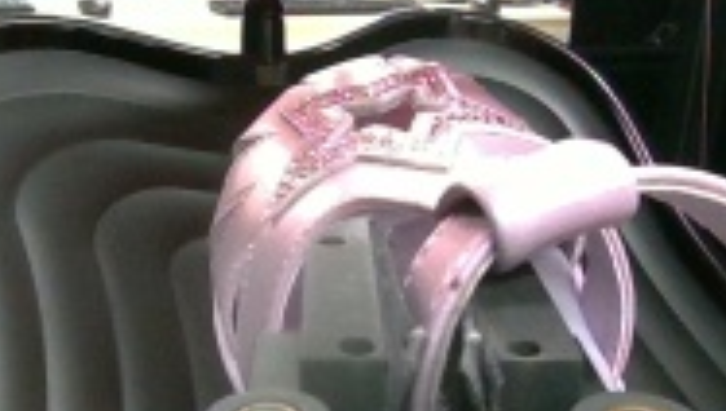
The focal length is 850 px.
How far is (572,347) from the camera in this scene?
3.21 inches

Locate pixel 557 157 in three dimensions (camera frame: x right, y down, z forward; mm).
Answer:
(23, -6, 103)

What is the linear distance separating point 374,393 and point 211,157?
20.9 centimetres

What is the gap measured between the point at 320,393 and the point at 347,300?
13 millimetres

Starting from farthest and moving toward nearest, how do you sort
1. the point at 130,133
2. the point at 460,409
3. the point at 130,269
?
the point at 130,133, the point at 130,269, the point at 460,409

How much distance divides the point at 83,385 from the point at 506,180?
15.0cm

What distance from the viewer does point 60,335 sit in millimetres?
220

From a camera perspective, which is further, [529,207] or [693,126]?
[693,126]

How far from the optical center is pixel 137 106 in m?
0.288

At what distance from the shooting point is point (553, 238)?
0.318ft

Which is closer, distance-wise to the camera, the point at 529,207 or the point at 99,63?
the point at 529,207

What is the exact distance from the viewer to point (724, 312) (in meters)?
0.275

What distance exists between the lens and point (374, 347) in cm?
8.3

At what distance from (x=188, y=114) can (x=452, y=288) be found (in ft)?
0.707

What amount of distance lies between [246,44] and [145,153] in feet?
0.191

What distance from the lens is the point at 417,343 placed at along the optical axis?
0.296 feet

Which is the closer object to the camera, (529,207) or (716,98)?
(529,207)

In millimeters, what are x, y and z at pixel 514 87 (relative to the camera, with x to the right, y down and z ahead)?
(60, -47, 340)

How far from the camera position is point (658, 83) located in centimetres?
142.5

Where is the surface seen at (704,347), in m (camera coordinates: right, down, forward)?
(0.106, 0.044, 0.265)

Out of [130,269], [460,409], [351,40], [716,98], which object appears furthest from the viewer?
[716,98]

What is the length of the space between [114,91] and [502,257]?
224 millimetres

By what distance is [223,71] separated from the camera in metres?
0.306
